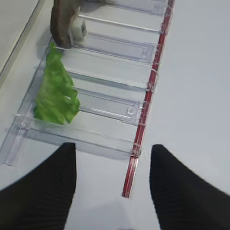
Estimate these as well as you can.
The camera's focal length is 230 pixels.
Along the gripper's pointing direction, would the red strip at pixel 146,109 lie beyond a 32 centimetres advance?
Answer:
No.
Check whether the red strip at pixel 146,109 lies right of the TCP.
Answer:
Yes.
